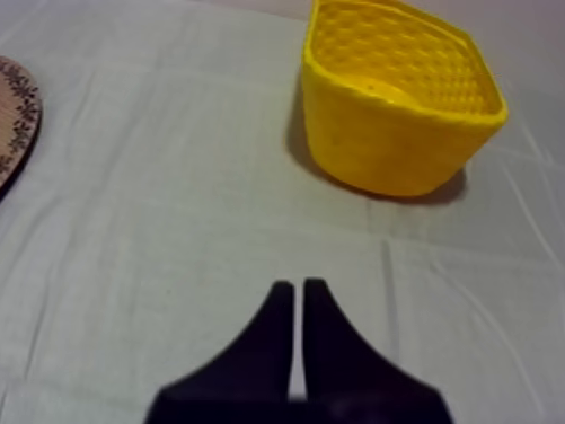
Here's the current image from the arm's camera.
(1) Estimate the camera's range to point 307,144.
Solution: approximately 41 cm
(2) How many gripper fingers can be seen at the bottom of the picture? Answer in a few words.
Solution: Two fingers
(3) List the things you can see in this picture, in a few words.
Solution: Yellow basket, round patterned object, pale cloth, dark gripper fingers
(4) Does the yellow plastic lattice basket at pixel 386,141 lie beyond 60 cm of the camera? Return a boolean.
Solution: false
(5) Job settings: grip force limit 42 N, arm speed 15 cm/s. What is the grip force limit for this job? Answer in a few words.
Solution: 42 N
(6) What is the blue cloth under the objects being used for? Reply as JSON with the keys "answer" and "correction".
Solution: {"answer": "It covers the surface the objects rest on.", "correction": "The cloth is whitish, not blue."}
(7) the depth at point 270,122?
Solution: approximately 42 cm
